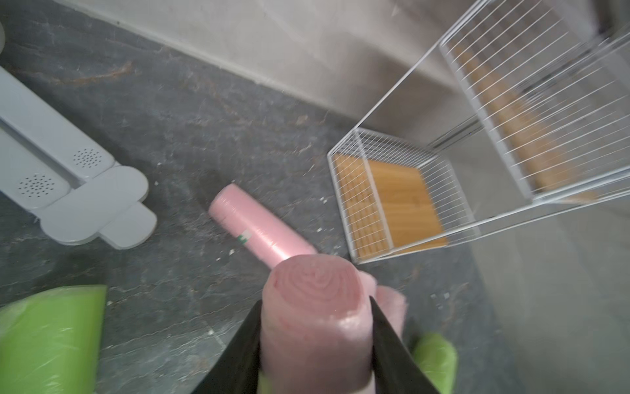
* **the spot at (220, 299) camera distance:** 240 millimetres.
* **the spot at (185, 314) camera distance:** 220 millimetres.
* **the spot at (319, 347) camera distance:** 62 millimetres.
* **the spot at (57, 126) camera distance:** 203 millimetres.
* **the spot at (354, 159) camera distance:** 455 millimetres.
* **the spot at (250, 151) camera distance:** 339 millimetres.
